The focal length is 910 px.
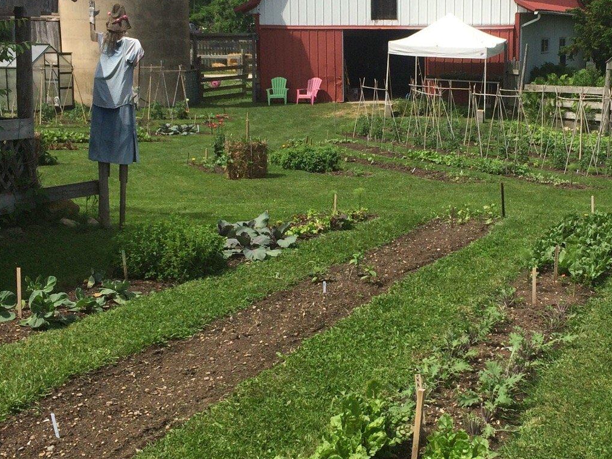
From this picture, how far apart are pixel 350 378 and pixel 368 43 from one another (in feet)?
87.3

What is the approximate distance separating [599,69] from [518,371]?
24.2 m

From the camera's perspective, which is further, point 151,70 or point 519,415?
point 151,70

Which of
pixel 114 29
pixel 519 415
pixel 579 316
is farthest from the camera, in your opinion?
pixel 114 29

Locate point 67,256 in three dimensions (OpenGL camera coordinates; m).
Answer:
(-2.46, -0.28, -9.91)

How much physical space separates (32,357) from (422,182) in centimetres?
972

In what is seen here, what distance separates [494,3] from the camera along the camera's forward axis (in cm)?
2589

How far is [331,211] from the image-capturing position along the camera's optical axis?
39.3 ft

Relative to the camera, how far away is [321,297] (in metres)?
8.50

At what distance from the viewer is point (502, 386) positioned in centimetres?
601

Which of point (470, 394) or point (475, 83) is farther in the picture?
point (475, 83)

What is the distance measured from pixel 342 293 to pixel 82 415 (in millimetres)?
3157

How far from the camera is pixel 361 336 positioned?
24.2 feet

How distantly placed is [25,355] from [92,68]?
21524mm

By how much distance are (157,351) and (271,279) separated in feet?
6.76

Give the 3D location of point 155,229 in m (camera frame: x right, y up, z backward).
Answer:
(-1.47, 0.01, -9.30)

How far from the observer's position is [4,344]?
7.38m

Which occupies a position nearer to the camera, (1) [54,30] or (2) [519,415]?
(2) [519,415]

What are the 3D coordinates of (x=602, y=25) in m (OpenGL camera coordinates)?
(8.96, 6.21, -26.49)

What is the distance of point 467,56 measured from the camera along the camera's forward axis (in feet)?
75.3

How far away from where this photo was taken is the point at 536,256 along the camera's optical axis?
9340 millimetres

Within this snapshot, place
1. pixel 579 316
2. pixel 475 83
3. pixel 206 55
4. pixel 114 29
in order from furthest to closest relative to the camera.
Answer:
pixel 206 55 → pixel 475 83 → pixel 114 29 → pixel 579 316

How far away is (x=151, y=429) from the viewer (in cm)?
584
